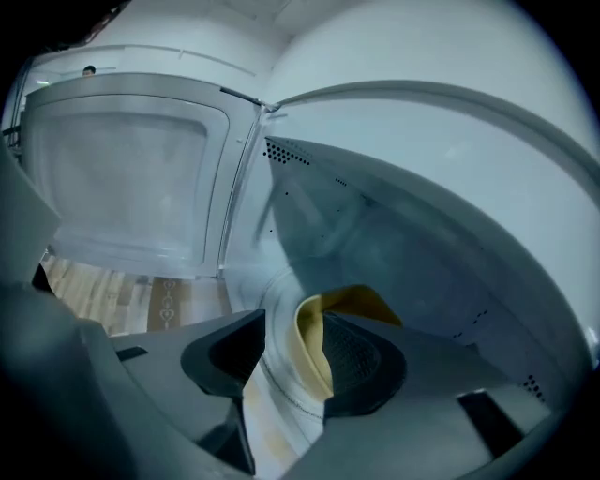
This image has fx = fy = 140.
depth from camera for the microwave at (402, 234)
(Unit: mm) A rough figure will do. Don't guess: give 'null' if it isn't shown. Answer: 245 mm
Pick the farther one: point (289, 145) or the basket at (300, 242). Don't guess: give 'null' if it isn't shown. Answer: null
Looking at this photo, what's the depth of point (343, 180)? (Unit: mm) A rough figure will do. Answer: 193 mm
